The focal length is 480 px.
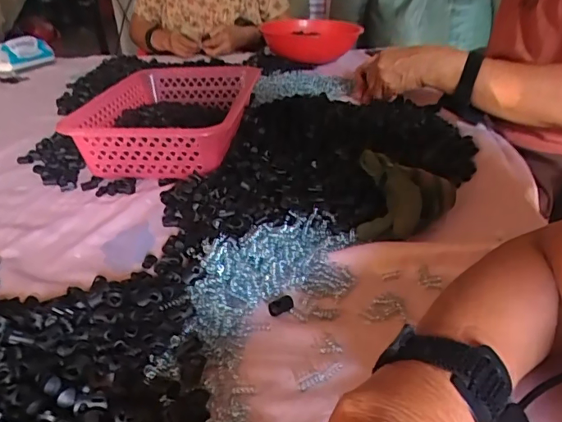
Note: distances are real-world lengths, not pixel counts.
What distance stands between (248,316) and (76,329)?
129 millimetres

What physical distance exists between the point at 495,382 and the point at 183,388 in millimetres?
194

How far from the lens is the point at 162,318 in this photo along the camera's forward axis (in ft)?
1.183

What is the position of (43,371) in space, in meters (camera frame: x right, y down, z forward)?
(-0.157, 0.106, 0.318)

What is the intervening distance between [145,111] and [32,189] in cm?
18.9

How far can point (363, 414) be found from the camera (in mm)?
212

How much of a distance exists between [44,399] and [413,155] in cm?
46.5

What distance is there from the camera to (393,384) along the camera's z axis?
225 mm

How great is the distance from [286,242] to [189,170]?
192 mm

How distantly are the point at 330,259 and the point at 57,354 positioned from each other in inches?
9.27

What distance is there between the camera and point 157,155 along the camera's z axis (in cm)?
56.7

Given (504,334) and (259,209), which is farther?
(259,209)

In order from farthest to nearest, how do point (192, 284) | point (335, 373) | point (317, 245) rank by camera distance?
point (317, 245) > point (192, 284) > point (335, 373)

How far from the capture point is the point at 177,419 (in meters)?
0.291

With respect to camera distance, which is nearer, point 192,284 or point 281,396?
point 281,396

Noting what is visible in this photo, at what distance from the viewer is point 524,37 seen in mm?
740

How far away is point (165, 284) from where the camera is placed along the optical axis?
0.400 m

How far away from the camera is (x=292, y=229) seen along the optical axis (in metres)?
0.465

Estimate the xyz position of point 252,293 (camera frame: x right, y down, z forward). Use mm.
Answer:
(-24, 70, 403)

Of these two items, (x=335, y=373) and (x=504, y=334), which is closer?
(x=504, y=334)

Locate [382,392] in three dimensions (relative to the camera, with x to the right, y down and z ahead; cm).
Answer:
(4.7, 8.4, 22.0)

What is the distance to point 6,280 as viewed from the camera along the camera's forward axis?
43.7cm

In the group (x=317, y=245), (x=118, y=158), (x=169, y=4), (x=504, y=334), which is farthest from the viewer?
(x=169, y=4)
